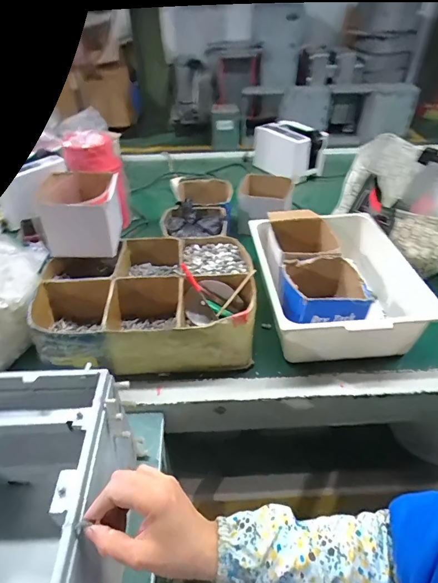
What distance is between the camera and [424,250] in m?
0.811

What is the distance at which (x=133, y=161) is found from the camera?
1.453 meters

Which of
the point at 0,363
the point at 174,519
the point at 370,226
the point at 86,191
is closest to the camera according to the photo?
the point at 174,519

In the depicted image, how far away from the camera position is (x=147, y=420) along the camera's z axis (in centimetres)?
62.7

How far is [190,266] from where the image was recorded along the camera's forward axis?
75.7cm

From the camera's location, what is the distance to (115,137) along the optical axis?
1283 mm

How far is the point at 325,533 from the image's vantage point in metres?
0.336

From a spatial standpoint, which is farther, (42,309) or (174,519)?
(42,309)

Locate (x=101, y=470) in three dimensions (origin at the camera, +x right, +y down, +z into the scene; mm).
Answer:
(-127, 194, 406)

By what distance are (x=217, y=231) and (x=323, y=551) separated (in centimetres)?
65.1

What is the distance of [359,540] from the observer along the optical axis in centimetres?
32.4

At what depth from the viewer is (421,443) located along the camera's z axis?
50.34 inches

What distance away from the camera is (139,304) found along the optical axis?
73.5cm

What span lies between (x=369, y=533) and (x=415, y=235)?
665 millimetres

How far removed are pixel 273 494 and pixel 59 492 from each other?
0.949 metres

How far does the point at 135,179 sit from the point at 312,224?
81.5cm

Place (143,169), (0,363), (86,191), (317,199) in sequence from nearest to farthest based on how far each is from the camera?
(0,363), (86,191), (317,199), (143,169)

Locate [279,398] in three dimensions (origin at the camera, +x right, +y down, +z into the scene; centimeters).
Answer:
(10.4, 18.3, 63.7)

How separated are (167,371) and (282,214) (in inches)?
17.83

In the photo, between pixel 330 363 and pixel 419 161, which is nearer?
pixel 330 363

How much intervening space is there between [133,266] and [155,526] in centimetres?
60.7

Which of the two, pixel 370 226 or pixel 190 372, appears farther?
pixel 370 226

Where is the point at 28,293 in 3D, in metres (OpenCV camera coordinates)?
(-0.343, 0.004, 0.671)
